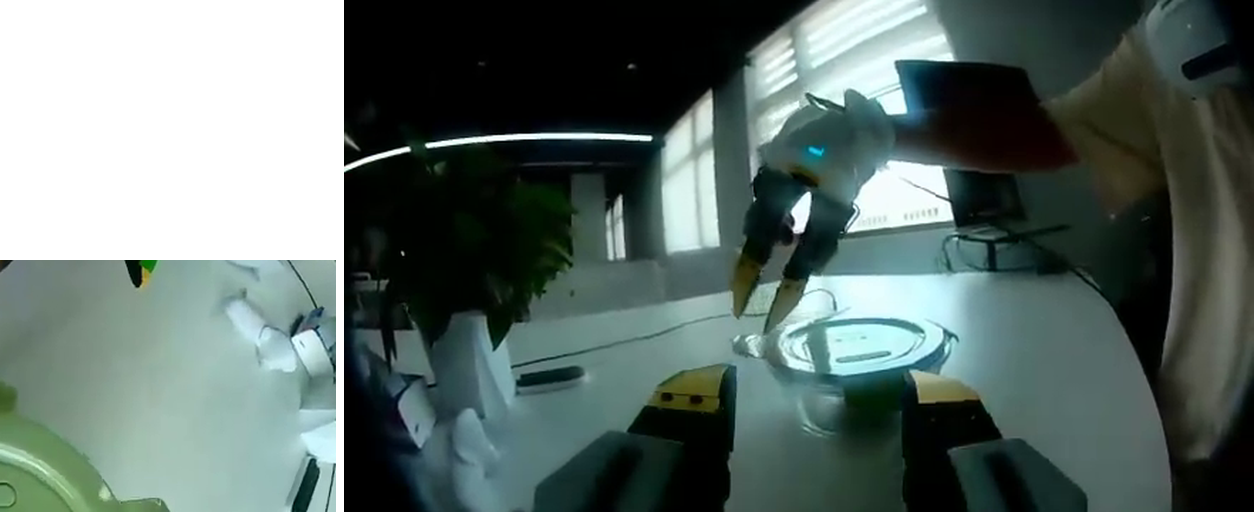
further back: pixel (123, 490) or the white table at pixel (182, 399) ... the white table at pixel (182, 399)
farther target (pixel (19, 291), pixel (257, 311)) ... pixel (257, 311)
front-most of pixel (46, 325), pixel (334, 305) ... pixel (46, 325)
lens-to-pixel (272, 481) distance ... 30.8 cm
